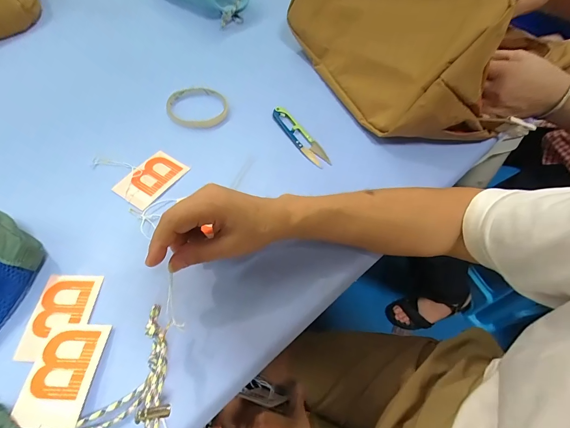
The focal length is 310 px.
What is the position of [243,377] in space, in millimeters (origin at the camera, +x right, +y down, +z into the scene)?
(-37, 146, 273)

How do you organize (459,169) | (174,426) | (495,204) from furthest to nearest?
(459,169) → (495,204) → (174,426)

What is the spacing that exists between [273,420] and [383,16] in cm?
54.6

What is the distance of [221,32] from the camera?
55.4 centimetres

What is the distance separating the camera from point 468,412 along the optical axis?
299 millimetres

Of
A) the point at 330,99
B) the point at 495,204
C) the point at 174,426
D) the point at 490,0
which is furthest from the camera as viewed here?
the point at 330,99

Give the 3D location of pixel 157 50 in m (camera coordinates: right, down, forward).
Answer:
(-0.235, -0.300, 0.563)

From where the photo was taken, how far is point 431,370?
0.394 metres

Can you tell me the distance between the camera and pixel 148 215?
0.349 m

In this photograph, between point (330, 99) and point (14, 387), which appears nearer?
point (14, 387)

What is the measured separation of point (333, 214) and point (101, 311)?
0.241 meters

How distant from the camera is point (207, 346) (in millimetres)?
279

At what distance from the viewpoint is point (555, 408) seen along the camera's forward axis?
20.3 centimetres

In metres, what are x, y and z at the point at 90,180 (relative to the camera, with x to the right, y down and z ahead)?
(-0.241, -0.042, 0.378)

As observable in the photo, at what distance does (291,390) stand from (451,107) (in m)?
0.458

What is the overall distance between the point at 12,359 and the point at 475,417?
43.0cm

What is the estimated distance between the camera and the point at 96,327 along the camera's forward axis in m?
0.281

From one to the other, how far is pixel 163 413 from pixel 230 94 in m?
0.450

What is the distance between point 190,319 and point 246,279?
6.5cm

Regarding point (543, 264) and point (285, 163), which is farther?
point (285, 163)

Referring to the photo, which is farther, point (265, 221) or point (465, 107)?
point (465, 107)

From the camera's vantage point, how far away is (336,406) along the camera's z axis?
441 mm

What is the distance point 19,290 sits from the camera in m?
0.302
